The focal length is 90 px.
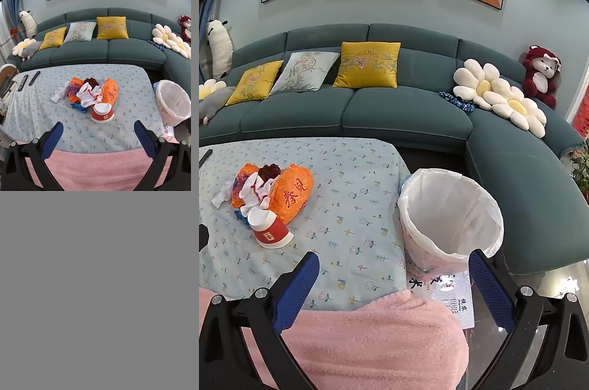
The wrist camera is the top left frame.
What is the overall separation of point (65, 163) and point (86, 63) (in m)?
0.928

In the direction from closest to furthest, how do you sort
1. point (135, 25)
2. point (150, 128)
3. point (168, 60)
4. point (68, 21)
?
point (150, 128) → point (168, 60) → point (135, 25) → point (68, 21)

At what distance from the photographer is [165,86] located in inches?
16.63

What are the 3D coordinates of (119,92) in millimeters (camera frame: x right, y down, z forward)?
(116, -14, 422)

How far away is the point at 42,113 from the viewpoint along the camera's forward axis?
1.264 feet

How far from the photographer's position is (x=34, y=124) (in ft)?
1.151

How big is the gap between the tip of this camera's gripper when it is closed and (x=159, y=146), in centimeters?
9.2

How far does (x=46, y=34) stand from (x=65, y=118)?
1540 millimetres

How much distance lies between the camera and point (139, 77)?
1.567ft

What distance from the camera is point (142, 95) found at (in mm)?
397

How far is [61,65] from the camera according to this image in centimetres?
99.9

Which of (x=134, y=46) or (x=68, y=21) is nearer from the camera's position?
(x=134, y=46)

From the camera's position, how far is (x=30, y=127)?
0.342 meters

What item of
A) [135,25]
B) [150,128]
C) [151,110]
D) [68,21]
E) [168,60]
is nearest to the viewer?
[150,128]

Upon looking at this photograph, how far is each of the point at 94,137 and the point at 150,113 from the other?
253mm

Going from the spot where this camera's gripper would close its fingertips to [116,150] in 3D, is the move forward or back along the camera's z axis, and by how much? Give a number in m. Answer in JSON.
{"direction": "forward", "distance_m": 0.136}

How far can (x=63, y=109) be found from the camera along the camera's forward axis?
39.2 cm

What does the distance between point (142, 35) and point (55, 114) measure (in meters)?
1.459

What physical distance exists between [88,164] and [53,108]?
294 millimetres

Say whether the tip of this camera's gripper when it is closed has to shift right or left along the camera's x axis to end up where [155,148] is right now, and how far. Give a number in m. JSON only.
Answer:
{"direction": "right", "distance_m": 0.051}

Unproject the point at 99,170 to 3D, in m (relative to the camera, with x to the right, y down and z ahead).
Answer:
(0.009, 0.240, 0.216)

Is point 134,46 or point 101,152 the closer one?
point 101,152

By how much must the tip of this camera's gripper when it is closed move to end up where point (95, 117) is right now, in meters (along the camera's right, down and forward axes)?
(-0.003, 0.047, 0.192)

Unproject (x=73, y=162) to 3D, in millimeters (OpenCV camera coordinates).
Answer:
(-78, 226, 238)

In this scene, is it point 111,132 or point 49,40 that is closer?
point 111,132

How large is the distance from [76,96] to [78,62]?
2.230ft

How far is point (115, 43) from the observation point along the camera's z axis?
0.928 meters
